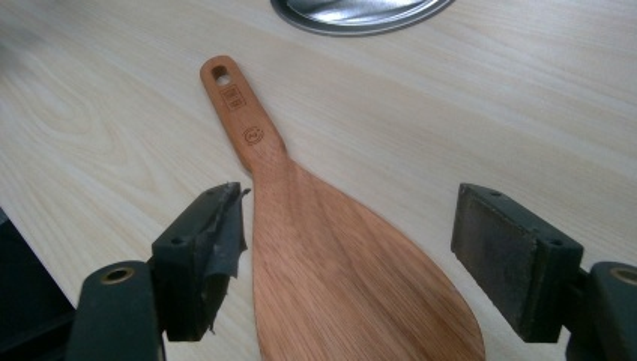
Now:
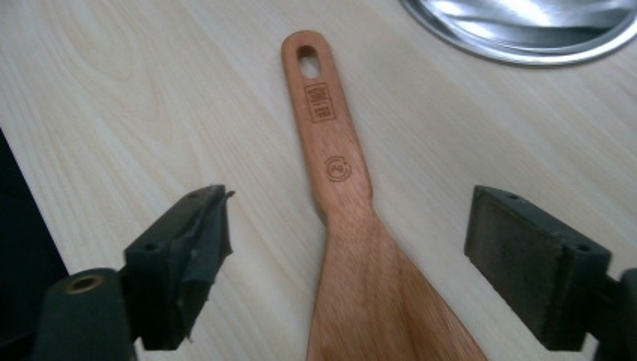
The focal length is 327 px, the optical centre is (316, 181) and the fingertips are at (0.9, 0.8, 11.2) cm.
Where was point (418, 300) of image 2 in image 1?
[335, 206]
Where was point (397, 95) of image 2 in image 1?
[294, 79]
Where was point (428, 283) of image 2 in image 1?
[339, 191]
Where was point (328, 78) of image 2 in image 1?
[236, 81]
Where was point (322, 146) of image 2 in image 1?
[239, 124]
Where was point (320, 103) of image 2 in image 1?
[233, 98]
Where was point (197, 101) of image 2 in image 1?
[143, 129]
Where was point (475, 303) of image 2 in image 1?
[387, 201]
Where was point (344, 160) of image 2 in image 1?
[257, 128]
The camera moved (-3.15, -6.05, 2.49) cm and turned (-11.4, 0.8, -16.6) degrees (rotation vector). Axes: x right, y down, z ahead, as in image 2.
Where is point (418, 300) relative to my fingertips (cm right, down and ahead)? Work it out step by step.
In image 1: (335, 206)
Lens distortion: small
Without the rotation = (335, 206) rotated by (11.4, -0.8, 16.6) degrees = (332, 145)
Disparity in y = 145 - 300 = -155 px
Pixels from centre = 145 - 181 = -36 px
Depth = (focal length × move down - pixels from centre × move ahead) / disparity = (327 × (-6.05) - (-36) × 2.49) / (-155) = (-1978.35 - (-89.64)) / (-155) = -1888.71 / (-155) = 12.2 cm
Right of the camera = (x - centre x) × depth / focal length = (418 - 316) × 12.2 / 327 = 3.8 cm
Down from the camera = (y - centre y) × depth / focal length = (300 - 181) × 12.2 / 327 = 4.4 cm
Offset = (right, down, depth) - fingertips = (3.8, 4.4, 12.2) - (0.9, 0.8, 11.2) = (2.9, 3.6, 1.0) cm
Between the fingers? no
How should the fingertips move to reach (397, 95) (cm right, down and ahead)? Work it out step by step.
In image 1: (294, 79)
Lens distortion: small
Without the rotation = (294, 79) rotated by (11.4, -0.8, 16.6) degrees = (330, 0)
Disparity in y = 0 - 95 = -95 px
Pixels from centre = 0 - 181 = -181 px
Depth = (focal length × move down - pixels from centre × move ahead) / disparity = (327 × (-6.05) - (-181) × 2.49) / (-95) = (-1978.35 - (-450.69)) / (-95) = -1527.66 / (-95) = 16.1 cm
Right of the camera = (x - centre x) × depth / focal length = (397 - 316) × 16.1 / 327 = 4.0 cm
Down from the camera = (y - centre y) × depth / focal length = (95 - 181) × 16.1 / 327 = -4.2 cm
Offset = (right, down, depth) - fingertips = (4.0, -4.2, 16.1) - (0.9, 0.8, 11.2) = (3.1, -5.0, 4.9) cm
Between the fingers? no
